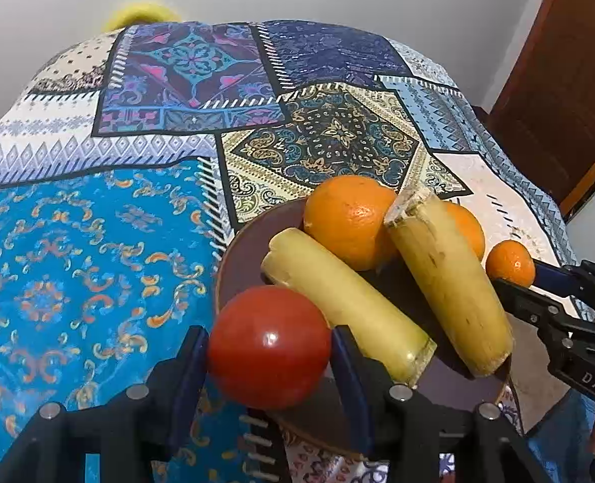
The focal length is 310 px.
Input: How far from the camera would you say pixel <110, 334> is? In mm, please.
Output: Pixel <110, 334> sits about 141 millimeters away.
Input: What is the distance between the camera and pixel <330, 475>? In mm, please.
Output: Depth: 125 millimeters.
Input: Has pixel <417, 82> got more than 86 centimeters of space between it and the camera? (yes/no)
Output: no
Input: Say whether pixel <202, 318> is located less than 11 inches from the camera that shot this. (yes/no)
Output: yes
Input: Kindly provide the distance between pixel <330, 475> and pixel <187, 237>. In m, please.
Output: Looks like 0.167 meters.
